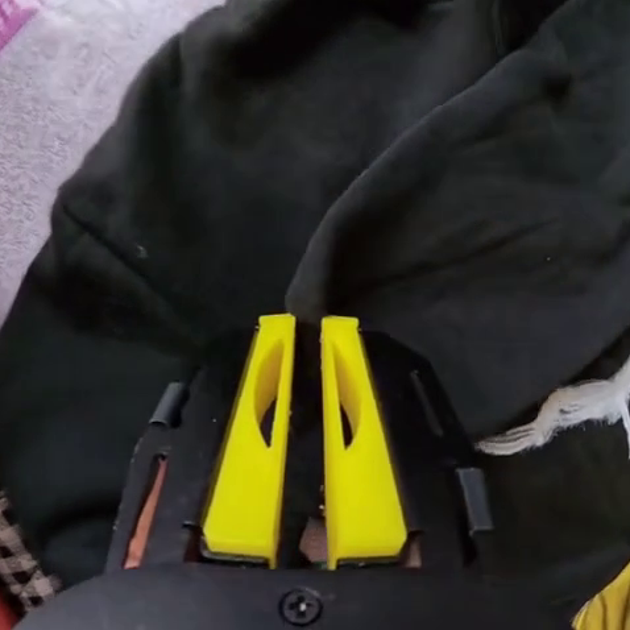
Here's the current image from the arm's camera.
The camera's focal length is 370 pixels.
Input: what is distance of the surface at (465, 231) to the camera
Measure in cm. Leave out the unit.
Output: 19.3
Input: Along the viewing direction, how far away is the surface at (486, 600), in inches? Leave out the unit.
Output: 1.8
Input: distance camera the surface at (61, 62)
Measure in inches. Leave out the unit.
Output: 6.5
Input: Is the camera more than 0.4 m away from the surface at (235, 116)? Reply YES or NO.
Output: NO
